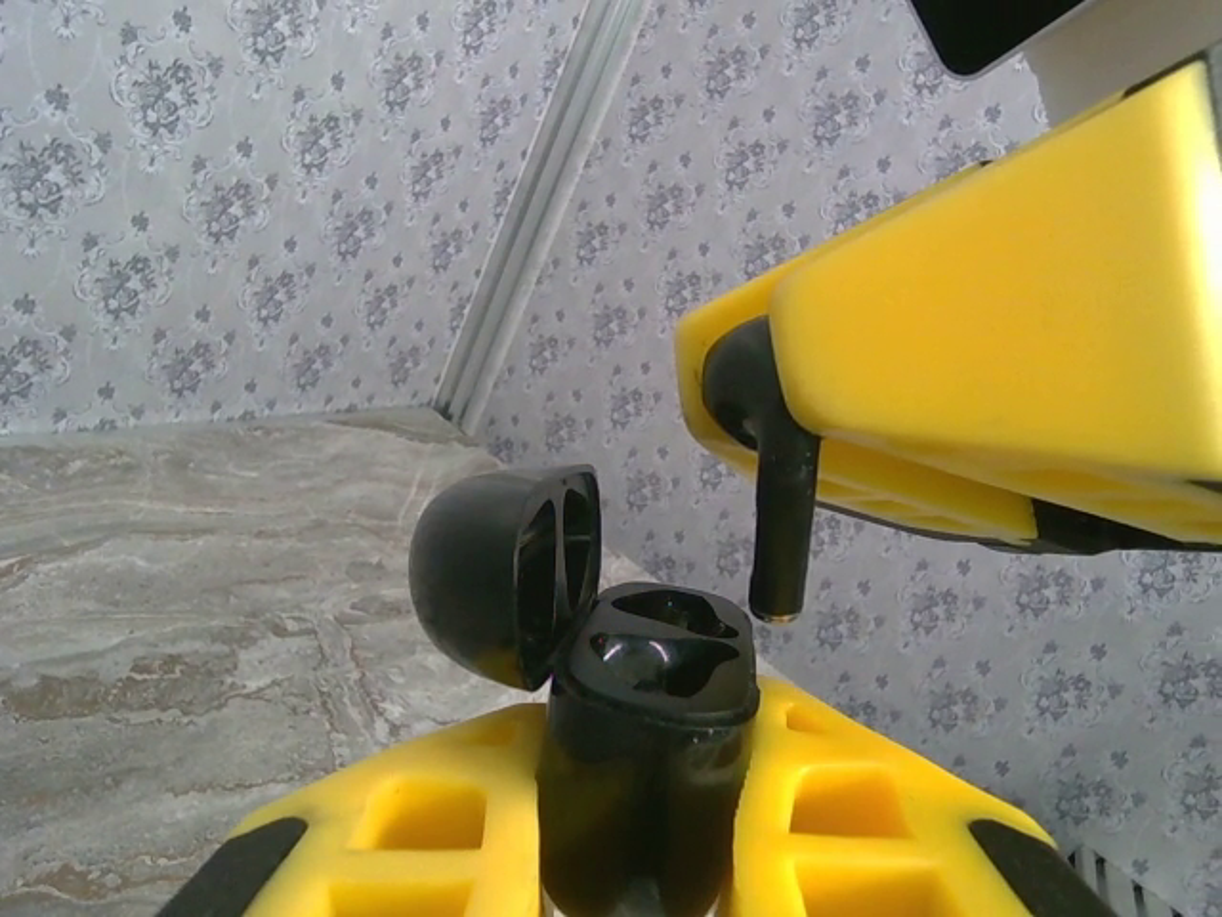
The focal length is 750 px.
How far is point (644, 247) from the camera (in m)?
0.74
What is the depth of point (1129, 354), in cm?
5.5
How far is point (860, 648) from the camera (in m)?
0.67
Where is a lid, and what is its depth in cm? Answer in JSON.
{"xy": [506, 545], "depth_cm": 6.7}
